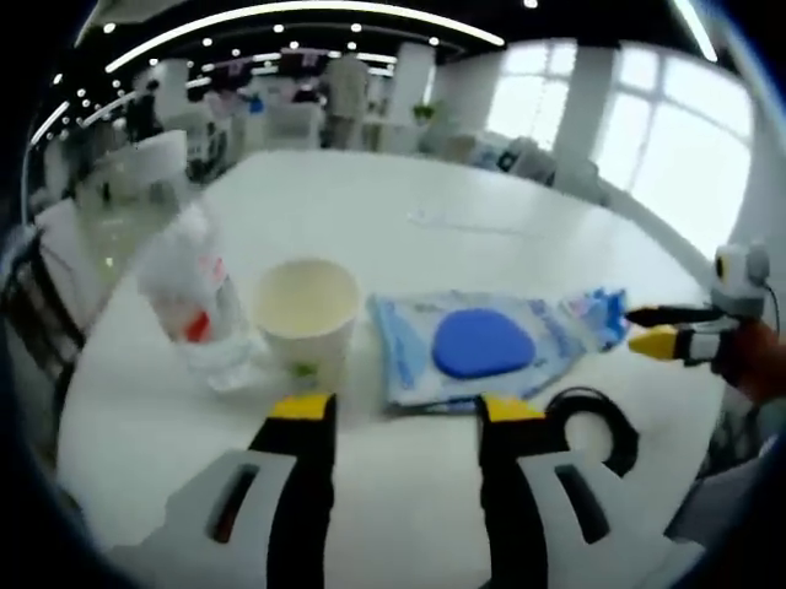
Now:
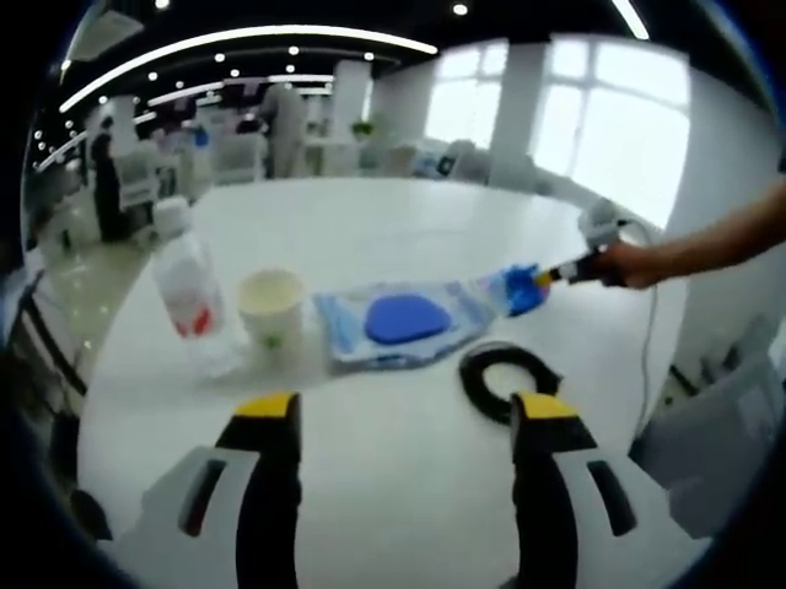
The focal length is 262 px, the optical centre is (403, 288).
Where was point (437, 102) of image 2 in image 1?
[501, 96]
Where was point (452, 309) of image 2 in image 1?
[538, 337]
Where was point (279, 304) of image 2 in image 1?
[320, 317]
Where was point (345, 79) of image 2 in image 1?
[408, 61]
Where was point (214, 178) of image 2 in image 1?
[265, 145]
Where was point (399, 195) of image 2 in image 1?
[466, 184]
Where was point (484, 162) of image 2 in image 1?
[546, 163]
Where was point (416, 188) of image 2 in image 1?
[483, 179]
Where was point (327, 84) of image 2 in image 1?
[388, 65]
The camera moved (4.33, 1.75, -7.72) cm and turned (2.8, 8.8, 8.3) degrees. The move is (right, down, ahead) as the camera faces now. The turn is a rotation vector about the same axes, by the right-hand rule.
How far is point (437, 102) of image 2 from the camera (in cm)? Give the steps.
In image 1: (501, 96)
Lens distortion: too large to triangulate
Depth ~ 352.1 cm
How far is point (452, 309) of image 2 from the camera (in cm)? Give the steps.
In image 1: (538, 337)
Lens distortion: too large to triangulate
Depth ~ 34.1 cm
